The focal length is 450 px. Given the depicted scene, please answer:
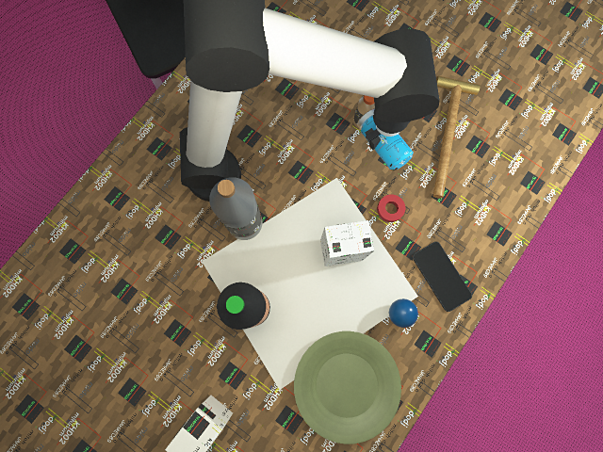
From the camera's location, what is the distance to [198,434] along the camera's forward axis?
874mm

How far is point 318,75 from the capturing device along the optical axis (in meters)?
0.637

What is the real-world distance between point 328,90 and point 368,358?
68.6 cm

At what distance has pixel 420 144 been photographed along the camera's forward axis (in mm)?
1162

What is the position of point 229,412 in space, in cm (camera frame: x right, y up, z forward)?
(-16.2, -42.0, 100.8)

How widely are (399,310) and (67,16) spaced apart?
77.52 inches

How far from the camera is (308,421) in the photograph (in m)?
1.009

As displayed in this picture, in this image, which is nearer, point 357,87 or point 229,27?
point 229,27

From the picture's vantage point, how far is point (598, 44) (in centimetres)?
122.7

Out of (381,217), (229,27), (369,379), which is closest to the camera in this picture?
(229,27)

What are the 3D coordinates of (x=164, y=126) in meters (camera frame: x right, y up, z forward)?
(-0.355, 0.257, 1.162)

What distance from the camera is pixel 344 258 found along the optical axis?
38.62 inches

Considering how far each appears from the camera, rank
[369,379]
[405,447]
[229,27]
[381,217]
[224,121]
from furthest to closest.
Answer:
[405,447], [381,217], [369,379], [224,121], [229,27]

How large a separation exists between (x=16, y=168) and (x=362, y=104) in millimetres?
1554

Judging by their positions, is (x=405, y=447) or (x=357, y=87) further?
(x=405, y=447)

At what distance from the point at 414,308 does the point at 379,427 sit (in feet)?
0.916

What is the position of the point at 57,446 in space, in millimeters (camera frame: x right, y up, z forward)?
(-547, -496, 1008)

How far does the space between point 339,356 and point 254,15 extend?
30.25 inches

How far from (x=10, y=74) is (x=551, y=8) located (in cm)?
208.0

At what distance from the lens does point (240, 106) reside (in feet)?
3.857

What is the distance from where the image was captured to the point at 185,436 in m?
0.873

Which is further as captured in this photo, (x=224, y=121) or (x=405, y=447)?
(x=405, y=447)

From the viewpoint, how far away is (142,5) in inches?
59.41
